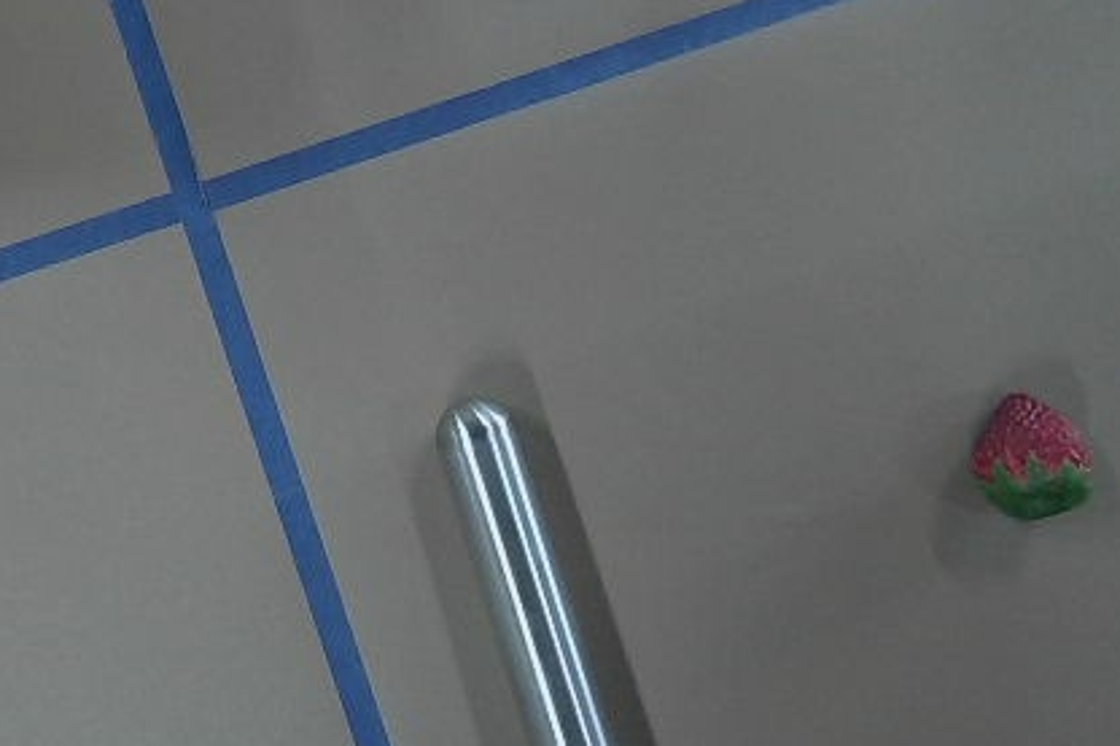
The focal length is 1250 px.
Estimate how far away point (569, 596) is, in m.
0.37
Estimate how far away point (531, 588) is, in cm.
36.2
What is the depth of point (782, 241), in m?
0.38
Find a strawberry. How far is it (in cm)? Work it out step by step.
Location: (1032, 464)
Edge pixels: (1007, 513), (1063, 412)
Span in the image = √((1063 - 1007)² + (513 - 412)²) = 115 px
Actual span ≈ 3.3 cm
Depth = focal length · actual span / span in the image = 1250 · 3.3 / 115 = 35.9 cm
